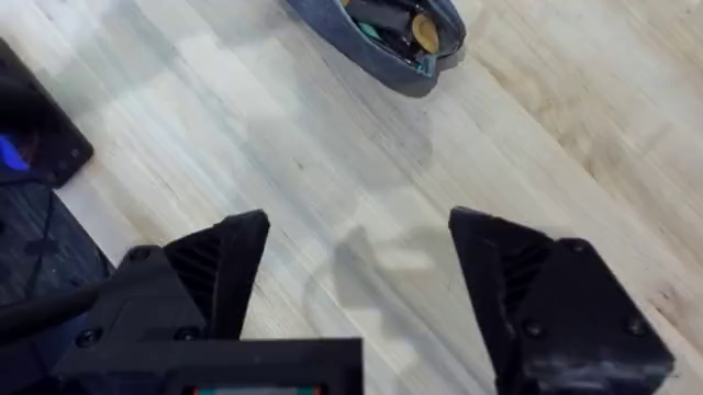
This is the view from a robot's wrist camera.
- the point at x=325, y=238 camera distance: 43.2 centimeters.
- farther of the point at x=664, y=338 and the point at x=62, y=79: The point at x=62, y=79.
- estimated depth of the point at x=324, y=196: 43.3 centimeters.
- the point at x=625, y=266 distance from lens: 39.3 centimeters.
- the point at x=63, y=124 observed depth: 46.4 centimeters.
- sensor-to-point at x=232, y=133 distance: 44.8 centimeters.
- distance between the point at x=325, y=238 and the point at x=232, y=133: 15.7 centimeters.
